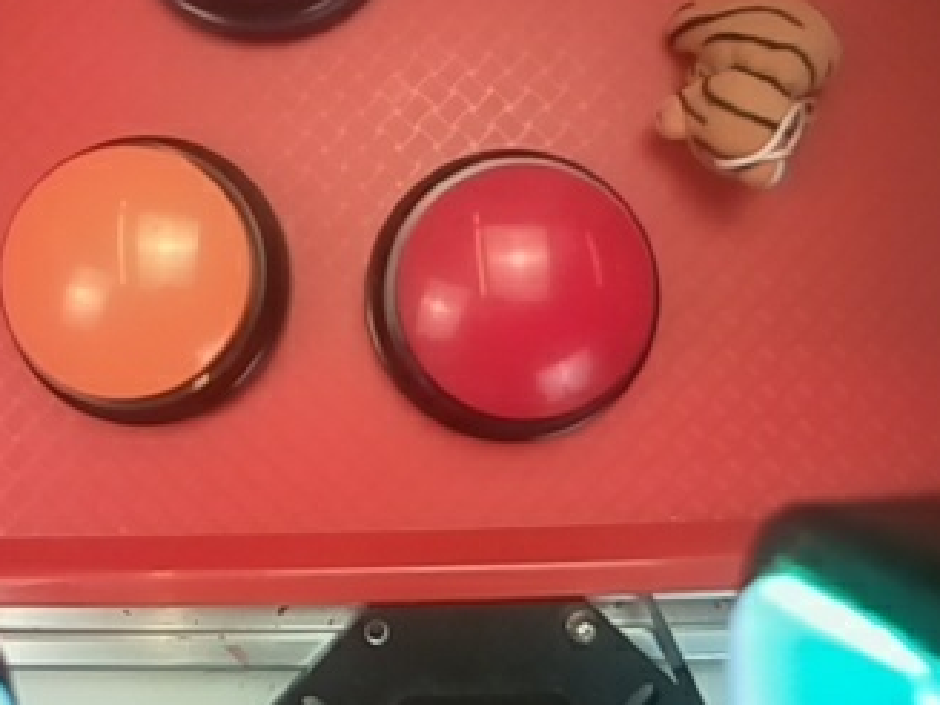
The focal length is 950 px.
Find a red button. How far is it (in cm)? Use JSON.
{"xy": [517, 293], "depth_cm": 26.3}
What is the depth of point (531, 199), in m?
0.266
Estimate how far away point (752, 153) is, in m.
0.262
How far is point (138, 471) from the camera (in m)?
0.294
